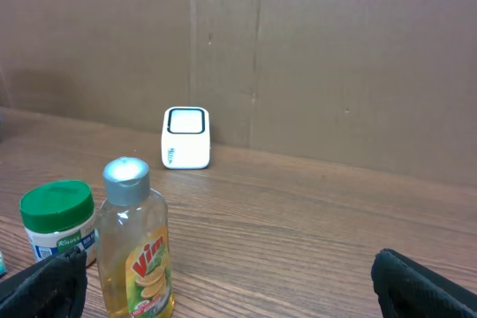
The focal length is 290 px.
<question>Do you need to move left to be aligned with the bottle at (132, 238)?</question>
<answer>yes</answer>
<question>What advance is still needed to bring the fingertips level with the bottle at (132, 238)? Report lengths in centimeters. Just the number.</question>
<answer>9.7</answer>
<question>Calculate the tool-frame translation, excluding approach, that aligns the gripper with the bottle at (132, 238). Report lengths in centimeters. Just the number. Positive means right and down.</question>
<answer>-7.9, 7.3</answer>
